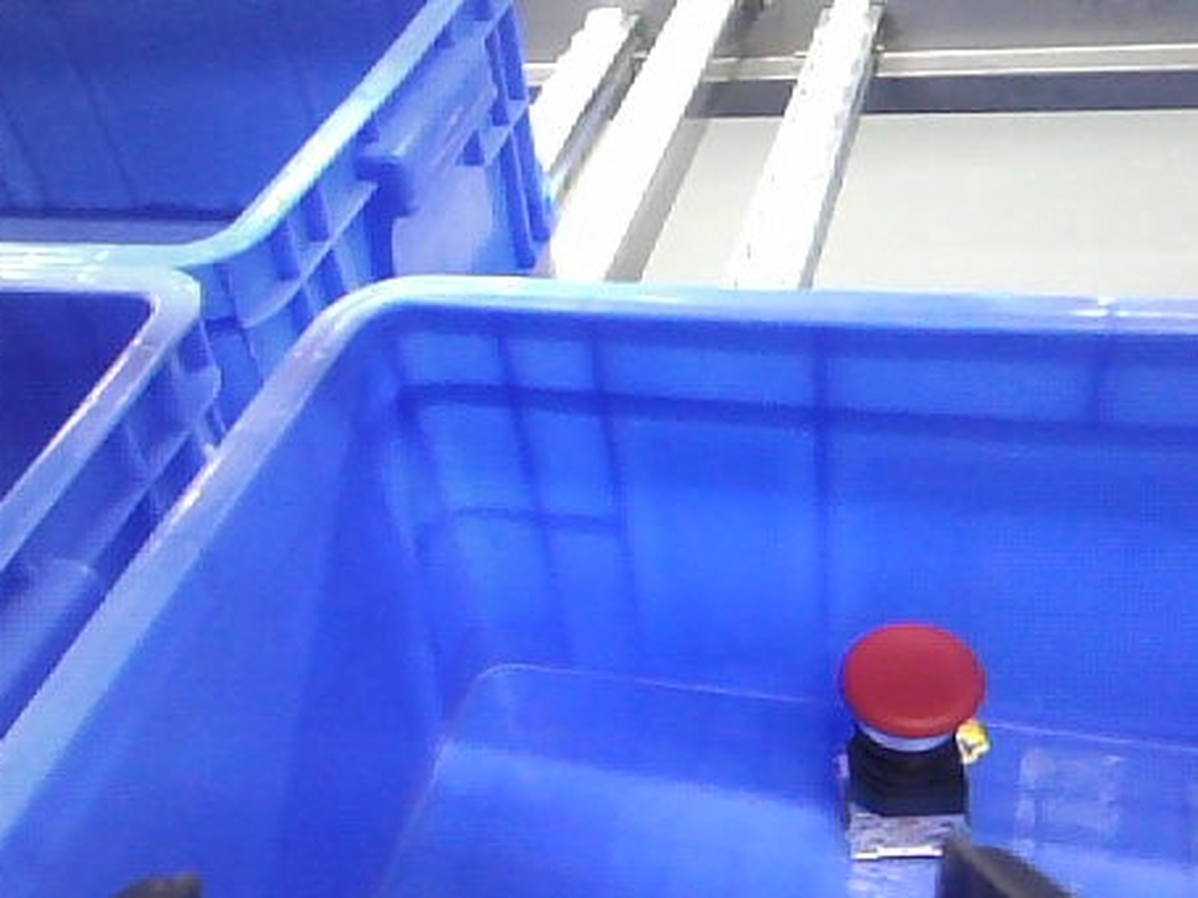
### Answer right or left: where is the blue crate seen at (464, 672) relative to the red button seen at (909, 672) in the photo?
Left

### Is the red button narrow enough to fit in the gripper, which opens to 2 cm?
No

